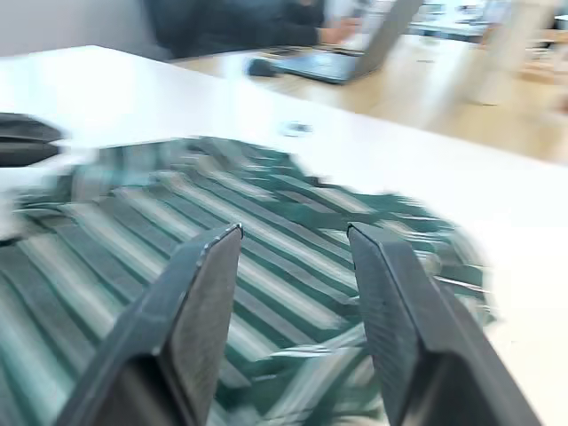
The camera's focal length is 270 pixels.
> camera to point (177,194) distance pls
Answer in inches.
10.0 inches
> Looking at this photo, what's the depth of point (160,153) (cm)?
28.7 centimeters
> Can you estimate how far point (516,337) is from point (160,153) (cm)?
33.8 centimeters
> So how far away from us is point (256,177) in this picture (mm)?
284 millimeters
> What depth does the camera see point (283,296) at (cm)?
17.8 centimeters
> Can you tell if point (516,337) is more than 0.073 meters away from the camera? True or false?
True
